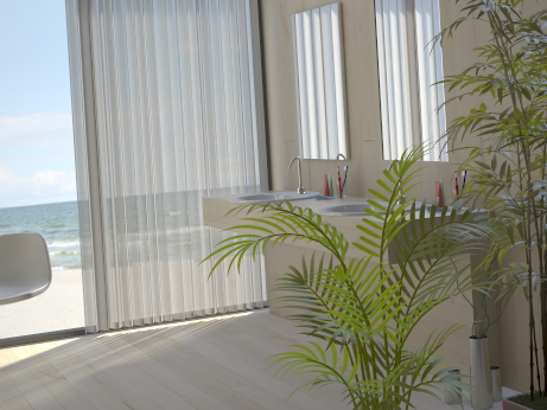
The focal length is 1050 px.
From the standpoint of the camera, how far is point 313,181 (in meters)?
6.28

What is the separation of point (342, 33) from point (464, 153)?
4.44ft

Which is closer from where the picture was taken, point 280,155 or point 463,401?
point 463,401

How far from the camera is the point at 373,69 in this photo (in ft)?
17.9

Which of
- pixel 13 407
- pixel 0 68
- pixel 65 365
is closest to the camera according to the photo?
pixel 13 407

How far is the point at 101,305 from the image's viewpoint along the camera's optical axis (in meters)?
6.47

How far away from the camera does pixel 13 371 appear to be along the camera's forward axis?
5.71 metres

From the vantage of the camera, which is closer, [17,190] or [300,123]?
[300,123]

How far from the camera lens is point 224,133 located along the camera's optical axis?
6.65 metres

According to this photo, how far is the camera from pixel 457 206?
125 inches

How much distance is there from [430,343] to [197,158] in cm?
234

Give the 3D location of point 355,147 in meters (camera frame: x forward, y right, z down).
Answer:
(5.72, 0.45, -0.31)

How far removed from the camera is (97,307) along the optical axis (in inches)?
255

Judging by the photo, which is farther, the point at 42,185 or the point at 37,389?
the point at 42,185

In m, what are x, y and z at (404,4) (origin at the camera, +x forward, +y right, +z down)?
(5.09, 0.64, -0.99)

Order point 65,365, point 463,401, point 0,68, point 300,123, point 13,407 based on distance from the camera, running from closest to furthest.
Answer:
point 463,401 → point 13,407 → point 65,365 → point 300,123 → point 0,68

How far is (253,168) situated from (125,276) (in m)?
1.03

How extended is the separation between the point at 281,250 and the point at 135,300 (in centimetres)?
92

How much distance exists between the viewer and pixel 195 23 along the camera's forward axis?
258 inches

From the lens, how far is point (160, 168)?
6516 mm

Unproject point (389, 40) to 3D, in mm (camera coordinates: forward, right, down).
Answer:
(5257, 586, -832)

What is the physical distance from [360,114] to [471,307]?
1512mm

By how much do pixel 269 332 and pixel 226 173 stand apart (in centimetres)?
110
